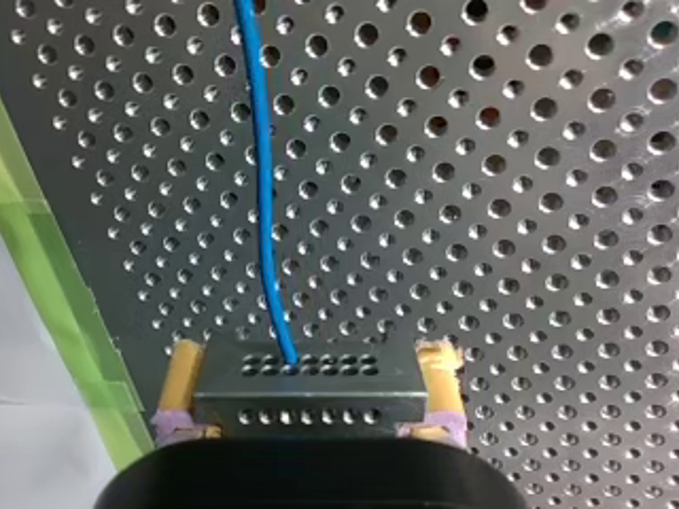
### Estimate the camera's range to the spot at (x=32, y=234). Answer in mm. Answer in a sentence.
The spot at (x=32, y=234) appears at a camera distance of 337 mm.

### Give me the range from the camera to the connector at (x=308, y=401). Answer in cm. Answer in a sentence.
Measured from the camera, the connector at (x=308, y=401) is 10.7 cm away.

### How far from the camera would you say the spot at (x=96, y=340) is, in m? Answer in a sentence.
The spot at (x=96, y=340) appears at a camera distance of 0.374 m.

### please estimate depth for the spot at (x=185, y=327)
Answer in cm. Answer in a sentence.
The z-distance from the camera to the spot at (x=185, y=327) is 35.2 cm.

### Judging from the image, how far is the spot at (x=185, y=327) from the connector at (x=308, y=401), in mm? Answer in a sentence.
From the spot at (x=185, y=327) to the connector at (x=308, y=401) it is 258 mm.

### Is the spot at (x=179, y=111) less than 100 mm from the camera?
no

